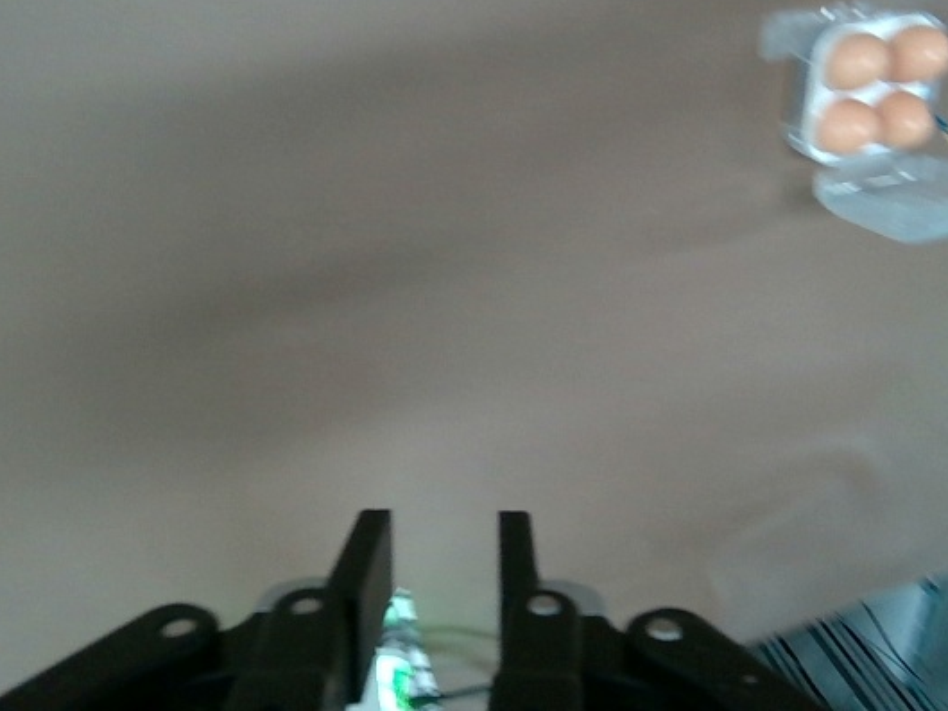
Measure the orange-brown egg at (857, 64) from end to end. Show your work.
True size ≈ 3.6 cm
Opposite edges: (857, 34), (857, 86)
Size in pixels = 86 - 34 = 52 px
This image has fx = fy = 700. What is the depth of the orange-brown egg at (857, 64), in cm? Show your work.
Depth = focal length × true size / size in pixels = 700 × 3.6 / 52 = 48.5 cm
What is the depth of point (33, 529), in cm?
52.1
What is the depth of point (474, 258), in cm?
51.3
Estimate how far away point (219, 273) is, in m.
0.469
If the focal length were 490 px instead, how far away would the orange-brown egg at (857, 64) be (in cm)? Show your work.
Depth = focal length × true size / size in pixels = 490 × 3.6 / 52 = 33.9 cm
